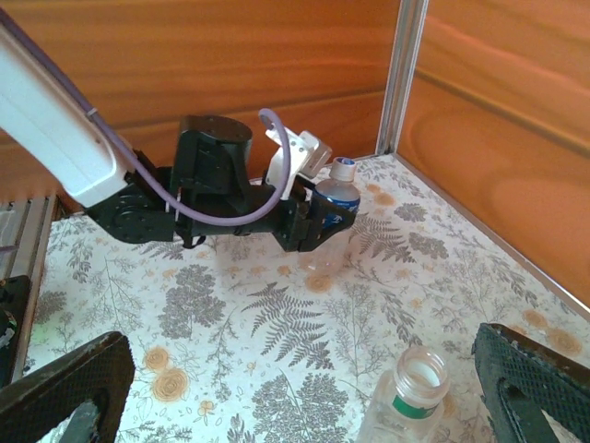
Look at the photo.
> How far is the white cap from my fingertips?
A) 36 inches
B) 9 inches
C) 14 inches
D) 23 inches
C)
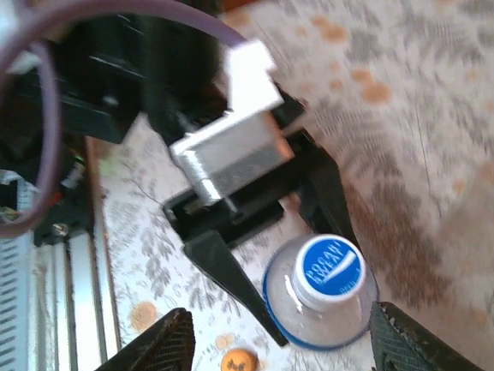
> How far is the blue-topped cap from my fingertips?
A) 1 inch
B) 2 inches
B)
